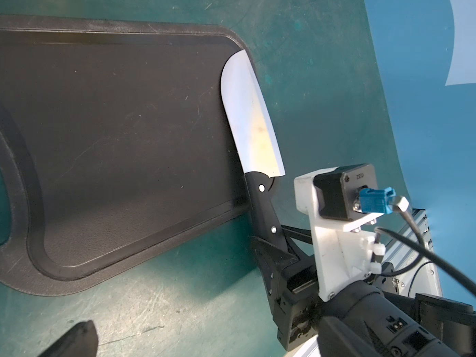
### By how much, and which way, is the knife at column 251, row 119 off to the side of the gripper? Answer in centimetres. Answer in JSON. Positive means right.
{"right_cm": 5.2}

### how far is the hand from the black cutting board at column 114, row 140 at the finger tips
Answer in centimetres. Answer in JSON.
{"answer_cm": 16.6}

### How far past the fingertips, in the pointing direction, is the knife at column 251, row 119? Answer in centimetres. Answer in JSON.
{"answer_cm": 21.9}

